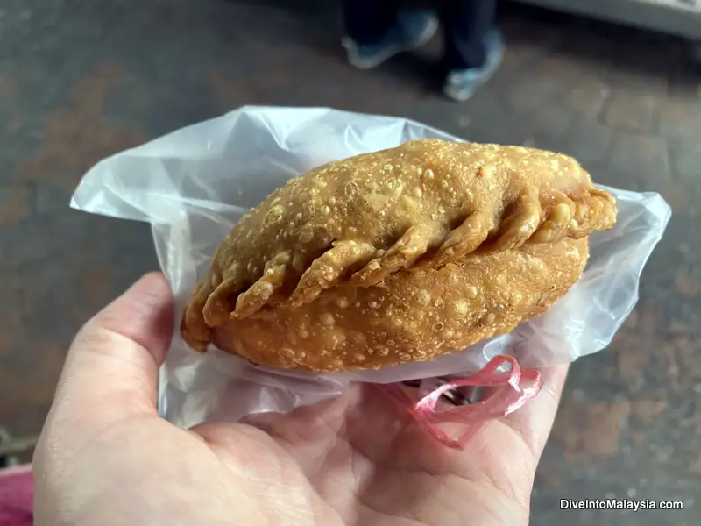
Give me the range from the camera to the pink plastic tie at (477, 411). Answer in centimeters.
27.2
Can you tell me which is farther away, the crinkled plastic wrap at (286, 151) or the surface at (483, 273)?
crinkled plastic wrap at (286, 151)
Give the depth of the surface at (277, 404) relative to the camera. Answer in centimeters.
28.7
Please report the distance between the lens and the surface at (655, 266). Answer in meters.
0.404
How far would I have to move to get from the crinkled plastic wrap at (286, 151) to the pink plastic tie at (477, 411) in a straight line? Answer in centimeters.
9.3
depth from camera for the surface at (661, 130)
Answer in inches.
17.5
